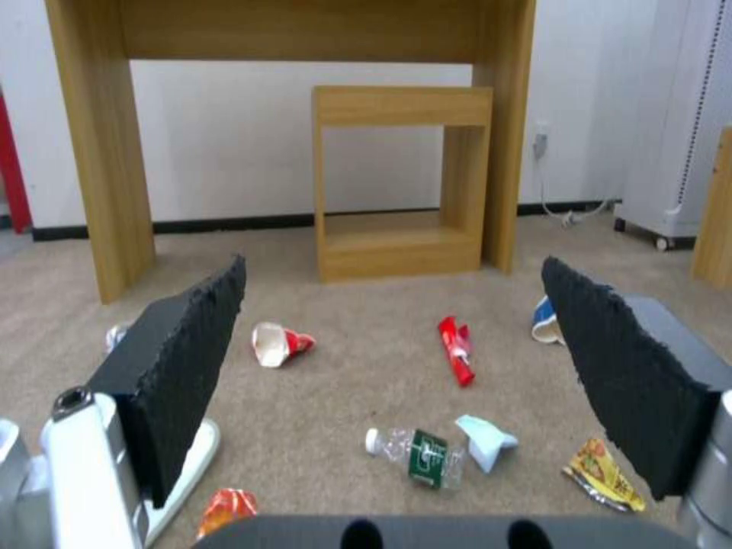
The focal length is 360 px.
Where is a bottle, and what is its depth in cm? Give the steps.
Pixel: (433, 463)
Edge pixels: (367, 431), (461, 474)
Span in pixels = √((461 - 367)² + (474 - 431)²) = 103 px
Real span ≈ 16.7 cm
Distance = focal length · real span / span in pixels = 360 · 16.7 / 103 = 58.4 cm
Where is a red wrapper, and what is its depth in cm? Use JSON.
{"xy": [456, 338], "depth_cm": 90.2}
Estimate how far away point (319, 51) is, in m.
1.390
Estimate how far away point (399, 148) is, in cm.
181.9
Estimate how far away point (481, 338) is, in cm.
97.1
